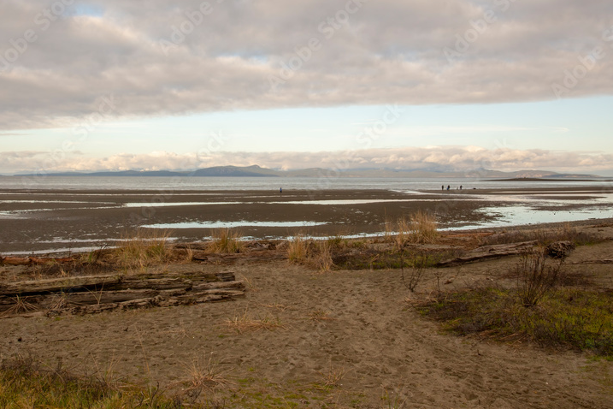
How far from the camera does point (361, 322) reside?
7.62m

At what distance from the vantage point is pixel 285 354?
6104mm

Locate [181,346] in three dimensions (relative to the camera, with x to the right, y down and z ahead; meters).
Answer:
(-1.76, 1.99, 6.22)

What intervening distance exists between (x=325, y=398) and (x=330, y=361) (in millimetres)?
1092

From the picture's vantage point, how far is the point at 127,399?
4.04 m

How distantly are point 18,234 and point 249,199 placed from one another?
24895mm

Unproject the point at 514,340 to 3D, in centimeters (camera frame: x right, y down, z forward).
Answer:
(284, 188, 667)

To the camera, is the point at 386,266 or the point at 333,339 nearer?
the point at 333,339

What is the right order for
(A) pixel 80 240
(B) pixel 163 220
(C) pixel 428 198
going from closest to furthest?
1. (A) pixel 80 240
2. (B) pixel 163 220
3. (C) pixel 428 198

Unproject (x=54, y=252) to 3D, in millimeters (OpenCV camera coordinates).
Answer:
(-9028, 1757, 15223)

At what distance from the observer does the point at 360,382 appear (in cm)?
524

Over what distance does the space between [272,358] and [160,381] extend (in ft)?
5.04

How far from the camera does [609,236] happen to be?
53.4 feet

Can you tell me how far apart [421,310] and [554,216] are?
26.6 metres

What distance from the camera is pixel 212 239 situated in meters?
14.8

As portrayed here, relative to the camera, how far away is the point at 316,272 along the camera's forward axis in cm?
1167

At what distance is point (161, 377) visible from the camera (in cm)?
510

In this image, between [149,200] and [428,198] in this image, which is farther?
[428,198]

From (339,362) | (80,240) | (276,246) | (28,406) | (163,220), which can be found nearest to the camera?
(28,406)

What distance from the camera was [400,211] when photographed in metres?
33.3

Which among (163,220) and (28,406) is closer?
(28,406)

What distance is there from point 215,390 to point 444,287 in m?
6.09

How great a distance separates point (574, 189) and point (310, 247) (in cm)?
7524
